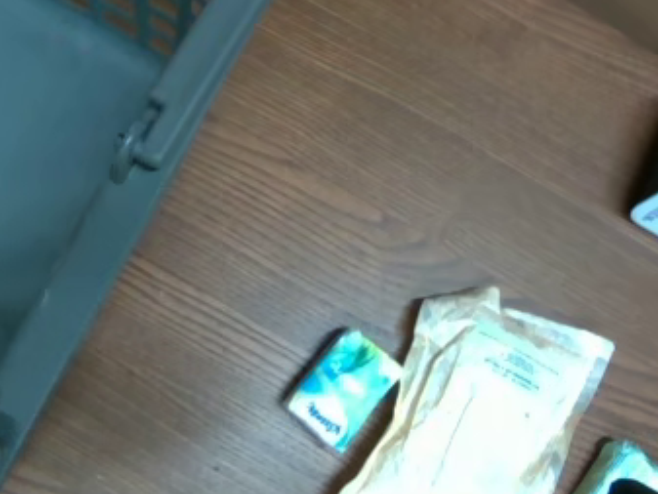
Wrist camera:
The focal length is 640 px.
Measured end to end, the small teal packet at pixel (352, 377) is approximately 7.3 cm.
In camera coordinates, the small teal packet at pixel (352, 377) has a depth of 44.0 cm.
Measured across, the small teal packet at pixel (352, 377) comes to 5.1 cm.
